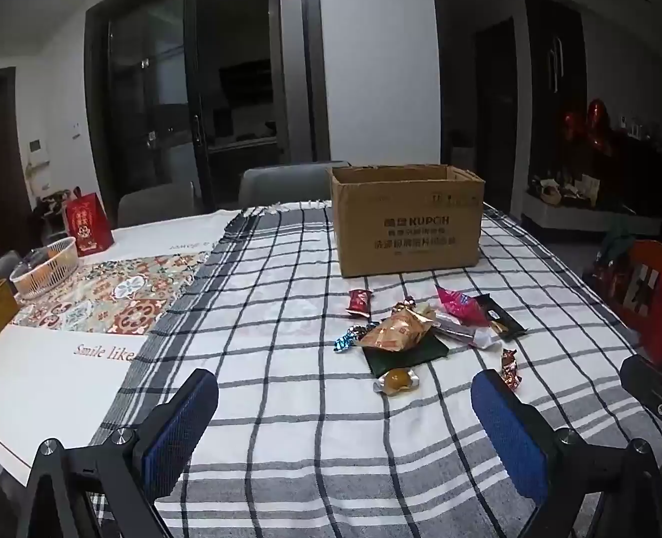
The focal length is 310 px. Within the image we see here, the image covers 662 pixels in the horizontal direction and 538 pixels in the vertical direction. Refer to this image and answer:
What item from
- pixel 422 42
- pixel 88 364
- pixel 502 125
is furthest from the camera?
pixel 502 125

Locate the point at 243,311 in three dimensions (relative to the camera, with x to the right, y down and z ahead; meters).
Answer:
(-0.128, 0.062, 0.436)

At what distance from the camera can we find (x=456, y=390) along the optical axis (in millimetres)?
279

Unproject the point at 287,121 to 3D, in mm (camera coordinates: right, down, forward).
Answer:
(-271, -898, 1706)

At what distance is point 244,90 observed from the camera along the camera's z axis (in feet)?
8.528

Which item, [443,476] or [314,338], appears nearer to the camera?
[443,476]

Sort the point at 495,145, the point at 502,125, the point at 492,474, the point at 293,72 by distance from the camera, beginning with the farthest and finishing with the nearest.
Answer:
the point at 495,145, the point at 502,125, the point at 293,72, the point at 492,474

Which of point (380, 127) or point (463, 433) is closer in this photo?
point (463, 433)

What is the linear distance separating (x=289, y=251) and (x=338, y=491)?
0.467 m

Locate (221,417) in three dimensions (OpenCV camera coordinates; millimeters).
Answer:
(-113, 149, 271)

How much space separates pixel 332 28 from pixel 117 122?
149.1 cm

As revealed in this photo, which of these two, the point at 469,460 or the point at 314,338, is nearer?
the point at 469,460

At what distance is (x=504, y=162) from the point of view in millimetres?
2685

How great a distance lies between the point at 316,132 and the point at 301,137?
186mm

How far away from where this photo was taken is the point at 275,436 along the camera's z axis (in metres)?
0.251

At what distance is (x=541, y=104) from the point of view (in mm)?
1887

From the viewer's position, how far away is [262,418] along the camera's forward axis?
0.886ft

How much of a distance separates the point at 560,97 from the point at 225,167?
3.419m

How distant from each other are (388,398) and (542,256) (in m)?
0.461

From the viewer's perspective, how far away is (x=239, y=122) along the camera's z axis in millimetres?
2787

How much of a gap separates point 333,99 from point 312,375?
4.875 ft

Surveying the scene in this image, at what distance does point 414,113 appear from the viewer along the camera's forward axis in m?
1.436

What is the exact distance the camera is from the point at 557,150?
2034 millimetres
